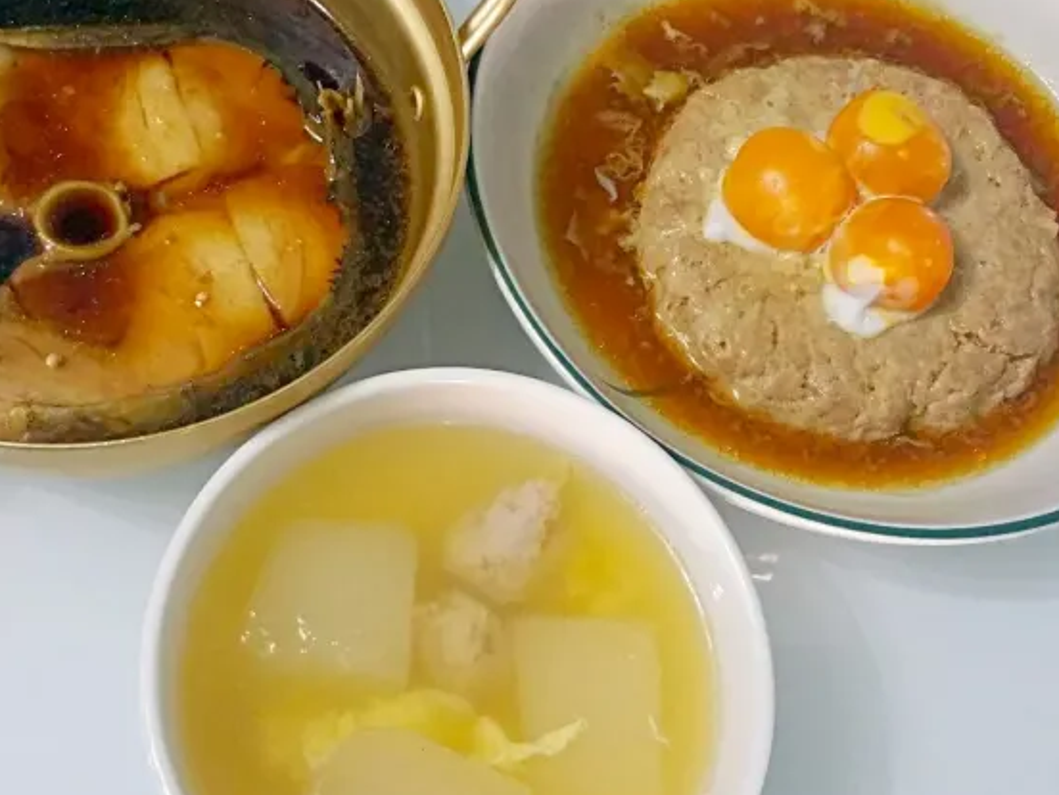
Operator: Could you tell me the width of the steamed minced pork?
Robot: 11.8 cm
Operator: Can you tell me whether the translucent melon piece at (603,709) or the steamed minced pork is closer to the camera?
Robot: the translucent melon piece
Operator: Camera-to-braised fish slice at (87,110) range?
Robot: 43.2 cm
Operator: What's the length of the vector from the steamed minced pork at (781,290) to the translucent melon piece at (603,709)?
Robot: 13.3 cm
